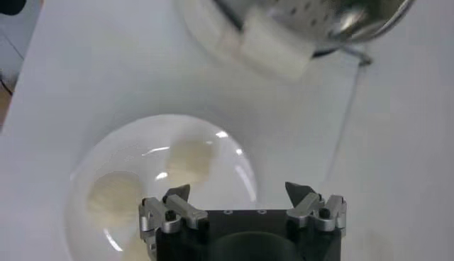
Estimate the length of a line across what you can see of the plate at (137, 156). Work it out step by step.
Actual span ~ 28.8 cm
Opposite edges: (64, 217), (240, 146)
Span in the image = sqrt((240 - 64)**2 + (217 - 146)**2) = 190 px
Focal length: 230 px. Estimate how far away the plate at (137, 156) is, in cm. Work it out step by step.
Distance = focal length * actual span / span in the image = 230 * 28.8 / 190 = 34.9 cm
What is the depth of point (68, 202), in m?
0.33
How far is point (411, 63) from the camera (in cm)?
57.2
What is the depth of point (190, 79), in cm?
40.4
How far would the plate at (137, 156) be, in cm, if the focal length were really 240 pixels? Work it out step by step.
Distance = focal length * actual span / span in the image = 240 * 28.8 / 190 = 36.4 cm
